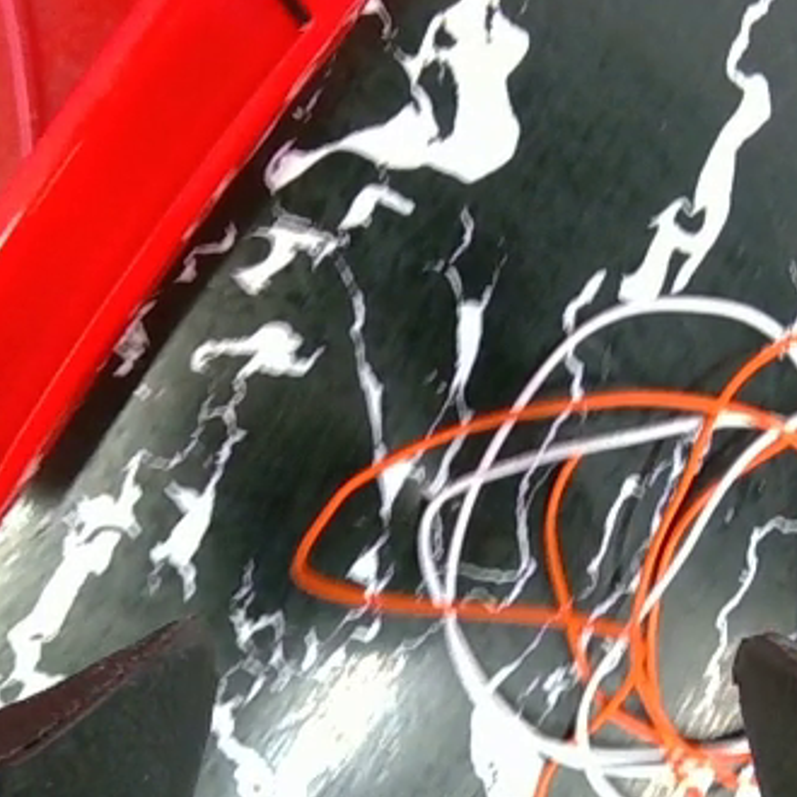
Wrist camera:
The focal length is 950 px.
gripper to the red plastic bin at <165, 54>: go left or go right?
Left.
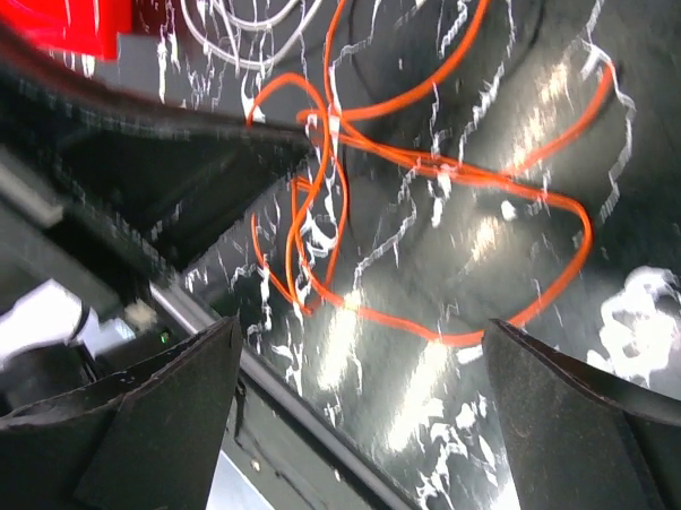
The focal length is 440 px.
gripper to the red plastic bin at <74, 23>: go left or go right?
Left.
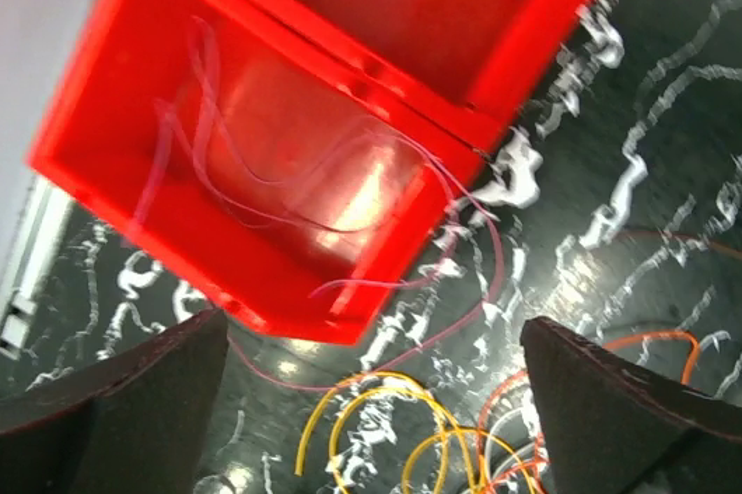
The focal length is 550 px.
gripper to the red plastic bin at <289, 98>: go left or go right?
Left.
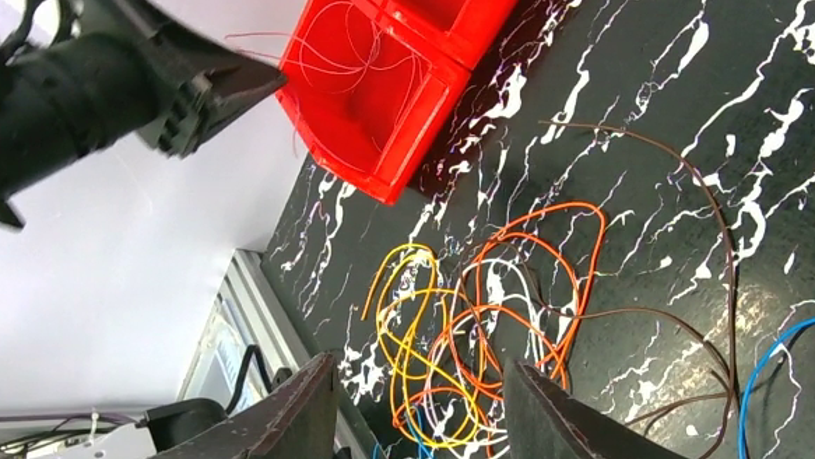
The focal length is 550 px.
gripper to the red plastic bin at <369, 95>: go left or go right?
Left.
